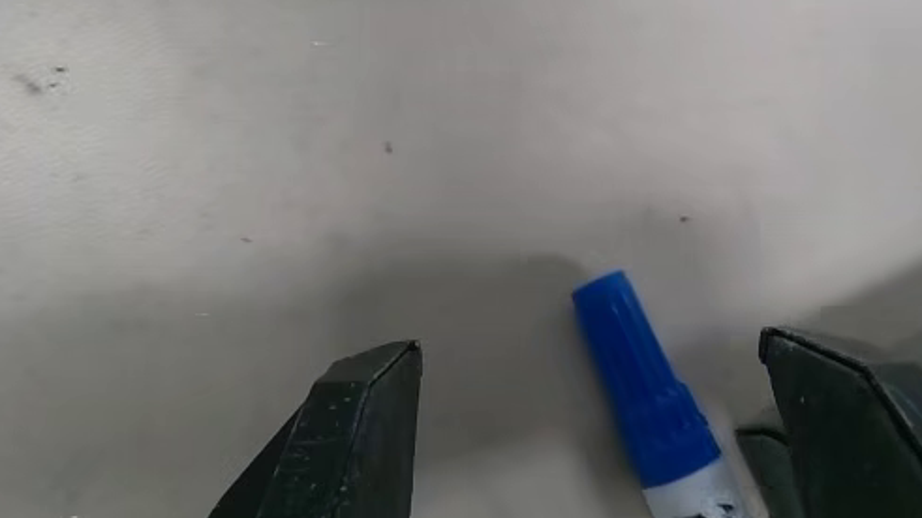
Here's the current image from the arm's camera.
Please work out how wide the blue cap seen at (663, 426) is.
10 mm

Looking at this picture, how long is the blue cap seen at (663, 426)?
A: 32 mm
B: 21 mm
A: 32 mm

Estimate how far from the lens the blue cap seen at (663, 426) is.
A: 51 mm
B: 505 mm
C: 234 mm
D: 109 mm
D: 109 mm

